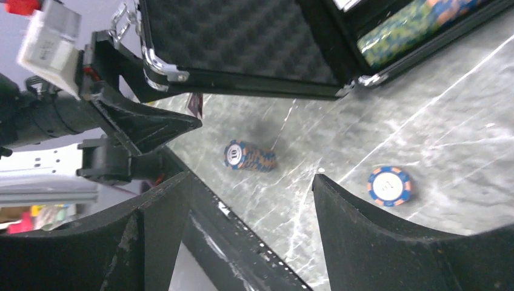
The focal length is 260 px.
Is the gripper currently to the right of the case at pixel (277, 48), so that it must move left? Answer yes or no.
No.
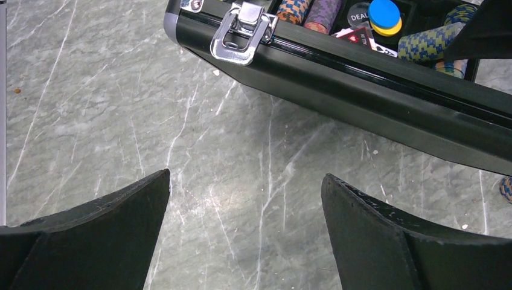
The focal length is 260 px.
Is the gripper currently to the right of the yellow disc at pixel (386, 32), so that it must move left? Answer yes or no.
No.
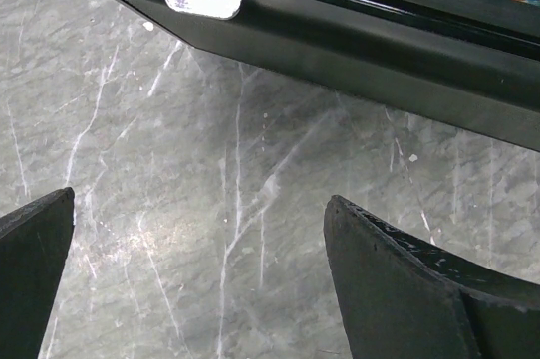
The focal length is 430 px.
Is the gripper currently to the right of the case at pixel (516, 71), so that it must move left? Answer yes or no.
No.
